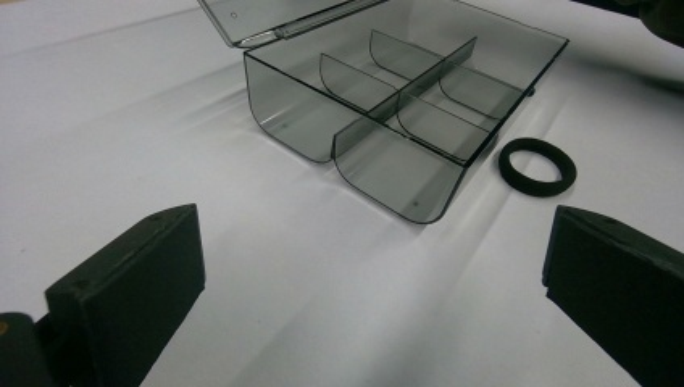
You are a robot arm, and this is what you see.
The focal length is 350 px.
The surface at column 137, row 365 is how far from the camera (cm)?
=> 6 cm
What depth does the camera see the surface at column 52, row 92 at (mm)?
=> 211 mm
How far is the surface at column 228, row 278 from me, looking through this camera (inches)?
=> 6 in
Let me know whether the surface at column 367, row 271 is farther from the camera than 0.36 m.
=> No
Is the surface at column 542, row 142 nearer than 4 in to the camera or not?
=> No
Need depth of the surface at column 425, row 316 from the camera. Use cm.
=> 14 cm
